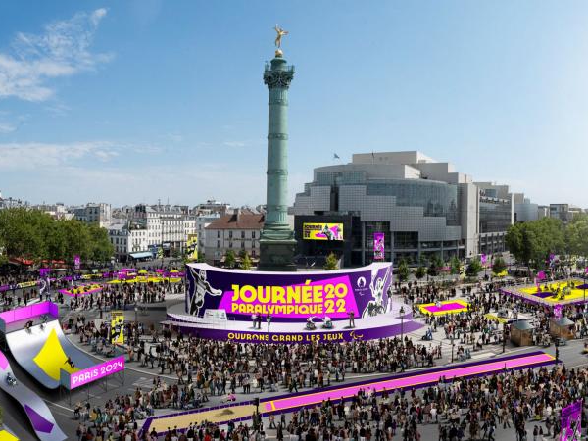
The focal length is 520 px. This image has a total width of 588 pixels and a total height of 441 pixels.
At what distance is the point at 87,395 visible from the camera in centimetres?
2967

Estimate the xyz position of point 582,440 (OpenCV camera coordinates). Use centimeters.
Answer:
(1345, 1026, 2430)

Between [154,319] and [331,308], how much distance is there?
17.1 m

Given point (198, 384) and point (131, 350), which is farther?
point (131, 350)

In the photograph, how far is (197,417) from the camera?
2524cm

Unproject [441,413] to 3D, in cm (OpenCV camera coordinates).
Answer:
(779, 1018, 2750)

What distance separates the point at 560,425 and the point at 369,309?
20.9m

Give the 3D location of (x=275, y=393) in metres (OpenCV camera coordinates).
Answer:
(-1.08, 10.29, 30.88)

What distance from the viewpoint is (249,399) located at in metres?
29.9

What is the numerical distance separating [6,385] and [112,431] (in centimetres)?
638

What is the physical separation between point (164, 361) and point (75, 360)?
247 inches

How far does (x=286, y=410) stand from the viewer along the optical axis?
84.4ft

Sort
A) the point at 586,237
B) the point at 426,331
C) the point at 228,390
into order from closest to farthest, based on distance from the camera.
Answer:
the point at 228,390 → the point at 426,331 → the point at 586,237

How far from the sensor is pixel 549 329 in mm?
43061

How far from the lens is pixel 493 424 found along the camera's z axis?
2423 cm

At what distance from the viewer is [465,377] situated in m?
29.9

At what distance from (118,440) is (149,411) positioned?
142 inches

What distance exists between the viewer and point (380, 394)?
29.1m

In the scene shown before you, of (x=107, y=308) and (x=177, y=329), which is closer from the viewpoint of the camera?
(x=177, y=329)

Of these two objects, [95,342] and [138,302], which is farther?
[138,302]

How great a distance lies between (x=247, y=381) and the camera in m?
32.4

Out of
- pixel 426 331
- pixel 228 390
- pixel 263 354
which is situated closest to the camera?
pixel 228 390

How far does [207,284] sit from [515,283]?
47577 mm
